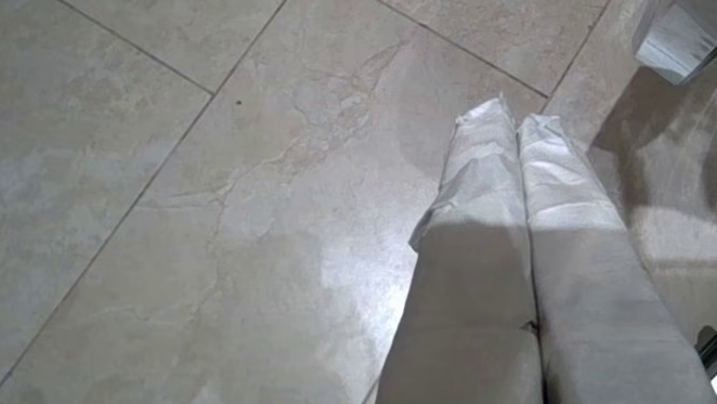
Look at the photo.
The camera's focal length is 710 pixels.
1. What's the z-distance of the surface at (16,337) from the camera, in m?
about 0.800m
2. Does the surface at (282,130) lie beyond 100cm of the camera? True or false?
false
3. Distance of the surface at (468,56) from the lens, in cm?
about 82.0cm
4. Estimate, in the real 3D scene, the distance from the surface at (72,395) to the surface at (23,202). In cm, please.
about 22.0cm
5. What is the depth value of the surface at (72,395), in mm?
about 782mm
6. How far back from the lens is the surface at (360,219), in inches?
about 31.2in
